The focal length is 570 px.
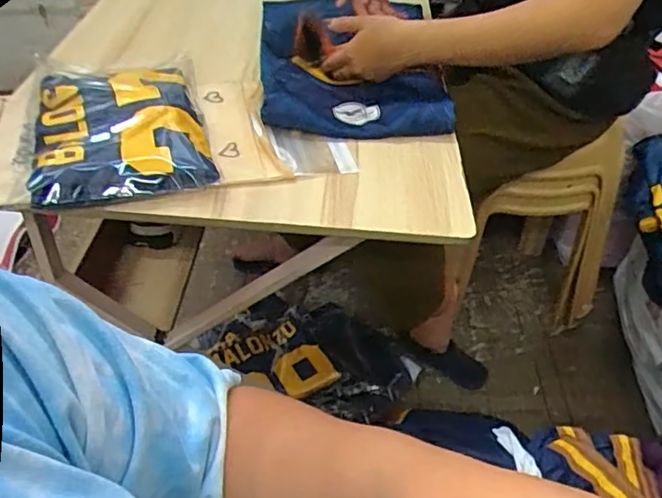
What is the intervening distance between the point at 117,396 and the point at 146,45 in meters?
1.226

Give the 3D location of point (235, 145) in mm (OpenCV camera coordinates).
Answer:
(-118, -128, 711)

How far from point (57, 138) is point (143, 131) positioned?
95 mm

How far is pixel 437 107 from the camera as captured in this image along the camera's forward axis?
0.749m

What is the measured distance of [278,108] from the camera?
745 mm

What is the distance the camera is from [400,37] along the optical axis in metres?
0.737

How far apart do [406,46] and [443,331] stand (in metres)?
0.658

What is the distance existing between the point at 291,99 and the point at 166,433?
563 millimetres

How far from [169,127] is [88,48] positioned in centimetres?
90.4

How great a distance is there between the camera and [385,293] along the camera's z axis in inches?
53.38

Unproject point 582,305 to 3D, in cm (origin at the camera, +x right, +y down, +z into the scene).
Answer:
(54.0, 12.1, 123.0)

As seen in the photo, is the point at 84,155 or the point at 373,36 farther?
the point at 373,36

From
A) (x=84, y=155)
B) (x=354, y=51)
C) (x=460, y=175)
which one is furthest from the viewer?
(x=354, y=51)

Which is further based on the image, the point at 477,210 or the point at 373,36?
the point at 477,210

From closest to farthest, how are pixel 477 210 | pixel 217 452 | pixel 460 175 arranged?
pixel 217 452, pixel 460 175, pixel 477 210

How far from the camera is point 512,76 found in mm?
825

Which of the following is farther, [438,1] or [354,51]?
[438,1]

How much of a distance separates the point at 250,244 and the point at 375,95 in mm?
740

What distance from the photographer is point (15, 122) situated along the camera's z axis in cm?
70.3

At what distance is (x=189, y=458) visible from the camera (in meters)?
0.290

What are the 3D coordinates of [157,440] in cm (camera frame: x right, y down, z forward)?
(-8.2, 9.0, 27.0)

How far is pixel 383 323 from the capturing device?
136.6 centimetres

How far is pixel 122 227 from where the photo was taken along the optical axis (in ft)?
3.292
